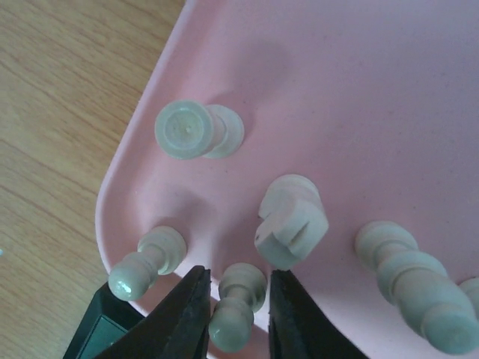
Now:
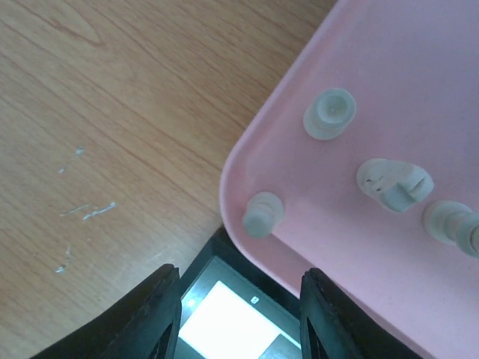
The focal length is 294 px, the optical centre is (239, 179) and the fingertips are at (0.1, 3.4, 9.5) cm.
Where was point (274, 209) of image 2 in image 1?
[163, 248]
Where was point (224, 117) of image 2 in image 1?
[105, 138]
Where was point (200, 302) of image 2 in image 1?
out of view
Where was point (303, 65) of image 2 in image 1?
[172, 64]
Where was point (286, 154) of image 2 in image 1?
[179, 177]
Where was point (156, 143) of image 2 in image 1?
[34, 175]
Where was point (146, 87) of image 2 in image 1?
[9, 108]
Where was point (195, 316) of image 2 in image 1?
out of view
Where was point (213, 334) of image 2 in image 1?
out of view
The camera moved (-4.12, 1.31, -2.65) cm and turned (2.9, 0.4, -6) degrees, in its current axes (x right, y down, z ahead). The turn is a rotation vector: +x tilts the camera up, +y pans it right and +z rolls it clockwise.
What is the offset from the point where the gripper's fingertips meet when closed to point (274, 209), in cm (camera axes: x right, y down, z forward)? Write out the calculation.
In image 1: (163, 248)
Lens distortion: small
Corrected for the turn = (163, 248) rotated by (-2.9, -0.4, 6) degrees = (152, 255)
Shift in x = 152 - 274 = -122 px
Pixels from centre = 152 - 239 = -87 px
Depth = (focal length × move right - pixels from centre × move ahead) / shift = (294 × (-4.12) - (-87) × (-2.65)) / (-122) = (-1211.28 - 230.55) / (-122) = -1441.83 / (-122) = 11.8 cm
Right of the camera = (x - centre x) × depth / focal length = (274 - 239) × 11.8 / 294 = 1.4 cm
Down from the camera = (y - centre y) × depth / focal length = (209 - 179) × 11.8 / 294 = 1.2 cm
Offset = (right, down, depth) - fingertips = (1.4, 1.2, 11.8) - (0.1, 3.4, 9.5) = (1.3, -2.2, 2.3) cm
Between the fingers? no
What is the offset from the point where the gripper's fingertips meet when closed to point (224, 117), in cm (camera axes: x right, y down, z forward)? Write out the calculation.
In image 1: (105, 138)
Lens distortion: small
Corrected for the turn = (105, 138) rotated by (-2.9, -0.4, 6) degrees = (108, 139)
Shift in x = 108 - 224 = -116 px
Pixels from centre = 108 - 239 = -131 px
Depth = (focal length × move right - pixels from centre × move ahead) / shift = (294 × (-4.12) - (-131) × (-2.65)) / (-116) = (-1211.28 - 347.15) / (-116) = -1558.43 / (-116) = 13.4 cm
Right of the camera = (x - centre x) × depth / focal length = (224 - 239) × 13.4 / 294 = -0.7 cm
Down from the camera = (y - centre y) × depth / focal length = (117 - 179) × 13.4 / 294 = -2.8 cm
Offset = (right, down, depth) - fingertips = (-0.7, -2.8, 13.4) - (0.1, 3.4, 9.5) = (-0.8, -6.2, 3.9) cm
Between the fingers? no
